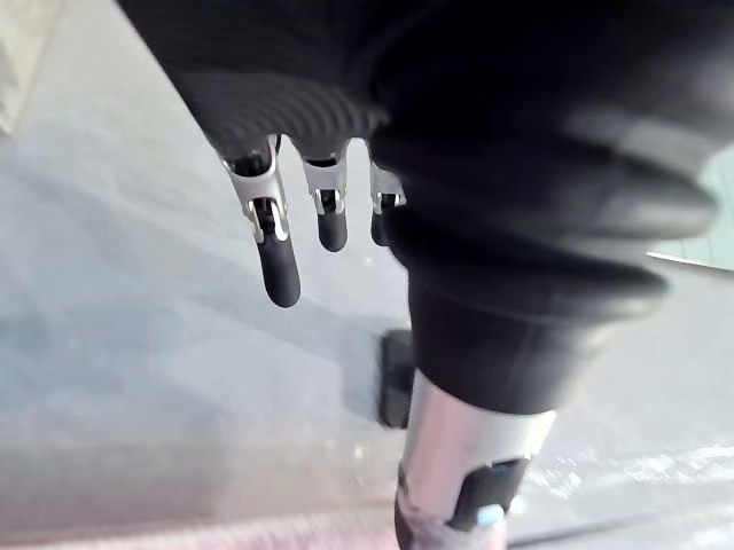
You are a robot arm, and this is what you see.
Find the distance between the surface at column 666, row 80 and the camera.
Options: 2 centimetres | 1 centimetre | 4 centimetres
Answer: 4 centimetres
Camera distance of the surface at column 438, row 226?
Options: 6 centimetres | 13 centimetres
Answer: 6 centimetres
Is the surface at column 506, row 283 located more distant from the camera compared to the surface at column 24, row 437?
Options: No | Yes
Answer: No
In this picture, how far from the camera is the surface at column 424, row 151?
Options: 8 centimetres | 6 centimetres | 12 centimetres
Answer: 6 centimetres
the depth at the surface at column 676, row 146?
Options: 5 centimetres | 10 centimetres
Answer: 5 centimetres
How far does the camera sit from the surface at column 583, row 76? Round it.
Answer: 4 centimetres.
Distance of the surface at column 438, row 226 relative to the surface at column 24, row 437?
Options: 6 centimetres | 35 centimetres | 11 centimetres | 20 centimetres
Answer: 20 centimetres
